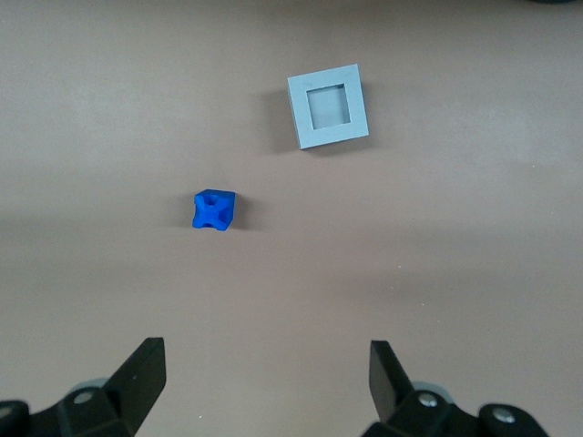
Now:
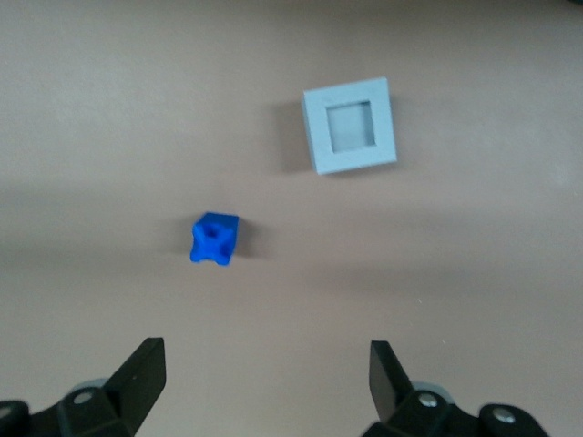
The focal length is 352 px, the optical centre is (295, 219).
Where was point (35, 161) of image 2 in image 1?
[55, 147]
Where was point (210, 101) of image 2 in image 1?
[208, 91]
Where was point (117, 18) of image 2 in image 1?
[126, 21]
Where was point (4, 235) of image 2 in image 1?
[28, 213]
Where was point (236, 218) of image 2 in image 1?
[233, 194]
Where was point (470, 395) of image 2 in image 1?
[449, 353]
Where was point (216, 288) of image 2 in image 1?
[216, 257]
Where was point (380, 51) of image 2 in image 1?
[354, 44]
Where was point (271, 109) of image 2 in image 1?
[261, 97]
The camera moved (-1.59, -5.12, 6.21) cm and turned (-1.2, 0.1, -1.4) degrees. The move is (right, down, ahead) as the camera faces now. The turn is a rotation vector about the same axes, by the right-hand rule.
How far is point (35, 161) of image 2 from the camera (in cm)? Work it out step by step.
Match in image 1: (55, 147)
Lens distortion: small
Without the rotation = (55, 147) rotated by (1.2, -0.1, 1.4) degrees = (55, 133)
Disparity in y = 133 - 161 = -28 px
Pixels from centre = 133 - 219 = -86 px
Depth = (focal length * move down - pixels from centre * move ahead) / disparity = (352 * (-5.12) - (-86) * 6.21) / (-28) = (-1802.24 - (-534.06)) / (-28) = -1268.18 / (-28) = 45.3 cm
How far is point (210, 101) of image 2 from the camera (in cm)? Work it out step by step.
Match in image 1: (208, 91)
Lens distortion: small
Without the rotation = (208, 91) rotated by (1.2, -0.1, 1.4) degrees = (210, 80)
Disparity in y = 80 - 101 = -21 px
Pixels from centre = 80 - 219 = -139 px
Depth = (focal length * move down - pixels from centre * move ahead) / disparity = (352 * (-5.12) - (-139) * 6.21) / (-21) = (-1802.24 - (-863.19)) / (-21) = -939.05 / (-21) = 44.7 cm
